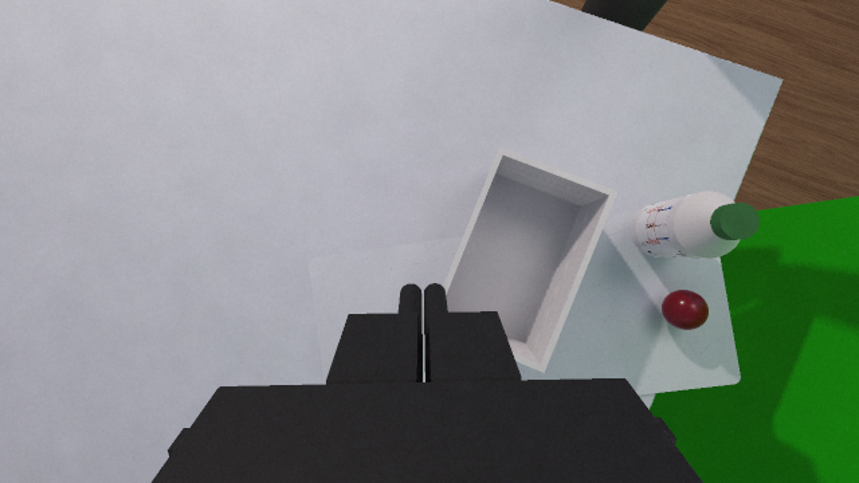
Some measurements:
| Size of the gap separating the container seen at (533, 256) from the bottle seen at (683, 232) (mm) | 55 millimeters |
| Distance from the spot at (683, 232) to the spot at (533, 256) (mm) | 150 millimeters |
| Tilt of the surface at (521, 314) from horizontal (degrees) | 0 degrees |
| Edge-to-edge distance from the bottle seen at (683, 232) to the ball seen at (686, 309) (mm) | 36 millimeters |
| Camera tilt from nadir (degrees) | 5 degrees |
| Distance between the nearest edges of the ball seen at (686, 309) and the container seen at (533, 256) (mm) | 111 millimeters |
